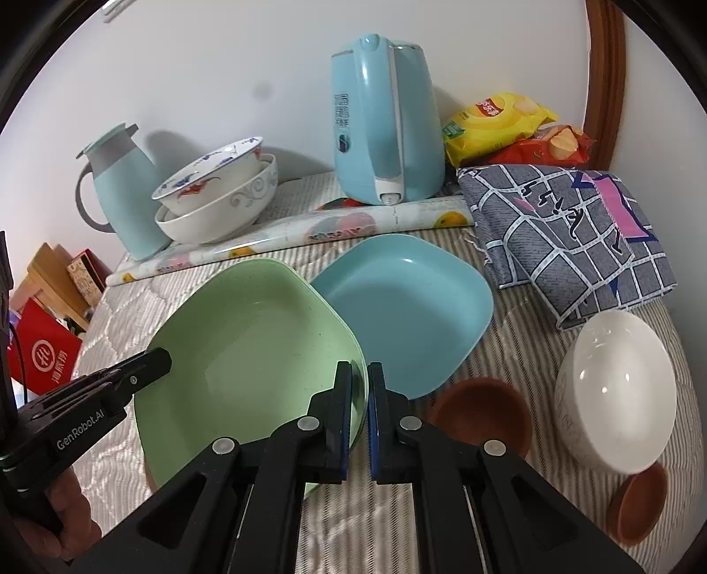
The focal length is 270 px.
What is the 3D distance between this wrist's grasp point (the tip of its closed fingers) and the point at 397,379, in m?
0.075

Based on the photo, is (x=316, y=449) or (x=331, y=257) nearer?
(x=316, y=449)

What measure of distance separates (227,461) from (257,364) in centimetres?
9.9

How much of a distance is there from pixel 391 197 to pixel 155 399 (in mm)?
293

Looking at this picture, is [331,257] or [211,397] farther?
[331,257]

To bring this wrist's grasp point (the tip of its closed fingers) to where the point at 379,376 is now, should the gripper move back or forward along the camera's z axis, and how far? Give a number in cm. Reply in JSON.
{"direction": "back", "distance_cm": 2.6}

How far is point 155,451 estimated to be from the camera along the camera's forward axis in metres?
0.108

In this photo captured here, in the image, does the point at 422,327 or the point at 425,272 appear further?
the point at 425,272

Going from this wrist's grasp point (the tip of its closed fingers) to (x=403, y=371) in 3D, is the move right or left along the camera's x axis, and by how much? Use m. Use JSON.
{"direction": "right", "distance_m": 0.032}

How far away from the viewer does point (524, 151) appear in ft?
0.873

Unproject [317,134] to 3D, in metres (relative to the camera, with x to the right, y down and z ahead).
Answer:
(-0.067, -0.269, 0.376)

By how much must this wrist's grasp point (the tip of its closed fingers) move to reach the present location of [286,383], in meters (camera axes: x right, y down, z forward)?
(-0.041, 0.010, 0.013)

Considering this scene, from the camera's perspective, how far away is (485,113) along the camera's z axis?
285 mm

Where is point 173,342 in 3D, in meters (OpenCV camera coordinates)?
(-0.129, 0.029, 0.155)

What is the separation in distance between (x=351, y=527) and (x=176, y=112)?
0.591 meters

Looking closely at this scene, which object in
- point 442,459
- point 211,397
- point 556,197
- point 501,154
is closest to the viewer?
point 442,459

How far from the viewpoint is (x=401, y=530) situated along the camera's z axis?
0.133m

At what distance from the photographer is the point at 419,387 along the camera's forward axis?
0.573ft

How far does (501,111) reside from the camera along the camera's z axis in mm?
268

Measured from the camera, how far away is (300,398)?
13.6 centimetres

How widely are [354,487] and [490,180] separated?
0.292 m

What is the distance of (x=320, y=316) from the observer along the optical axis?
0.469 ft

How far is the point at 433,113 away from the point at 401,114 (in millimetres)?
56

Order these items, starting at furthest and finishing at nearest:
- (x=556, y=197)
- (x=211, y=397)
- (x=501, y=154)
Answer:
(x=501, y=154) > (x=556, y=197) > (x=211, y=397)

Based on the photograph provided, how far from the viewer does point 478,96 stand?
1.040ft

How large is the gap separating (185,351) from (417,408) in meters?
0.170

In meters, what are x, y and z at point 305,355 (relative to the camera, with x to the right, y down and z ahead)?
(-0.029, 0.030, 0.144)
